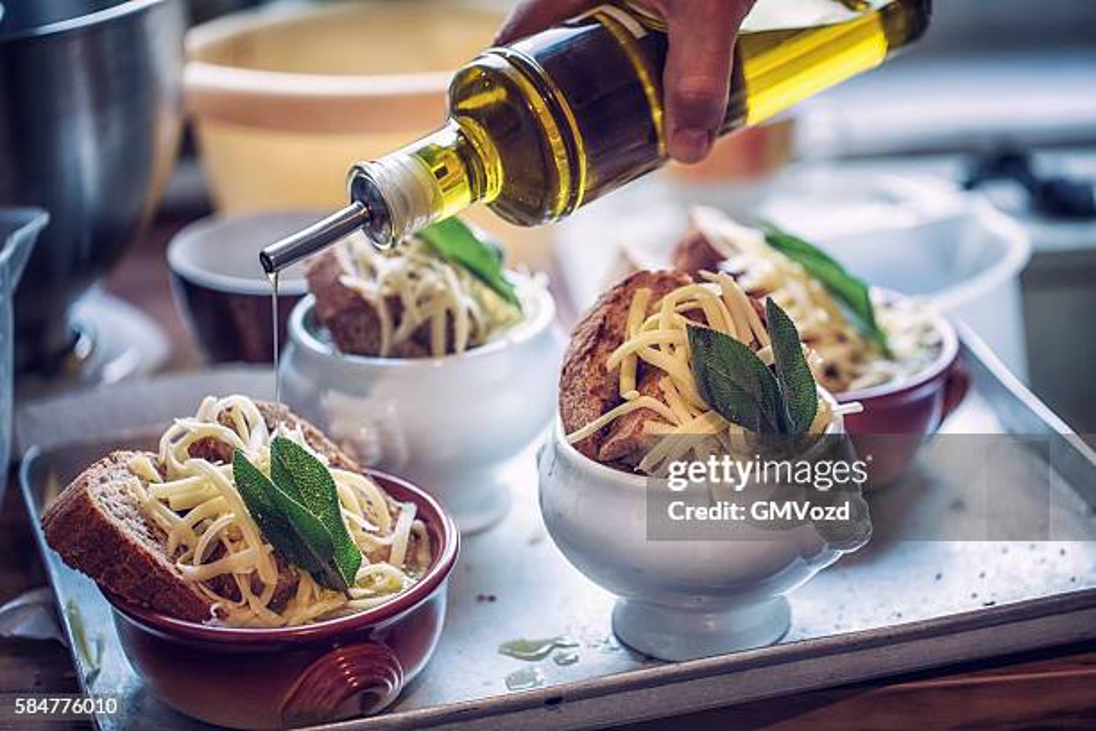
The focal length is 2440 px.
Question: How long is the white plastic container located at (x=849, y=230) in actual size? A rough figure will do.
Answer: ~11 inches.

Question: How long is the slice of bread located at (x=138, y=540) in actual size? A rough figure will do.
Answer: ~5 inches.

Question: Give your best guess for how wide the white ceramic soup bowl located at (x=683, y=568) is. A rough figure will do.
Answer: ~5 inches.

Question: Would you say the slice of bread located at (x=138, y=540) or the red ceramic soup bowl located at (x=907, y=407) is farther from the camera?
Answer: The red ceramic soup bowl.

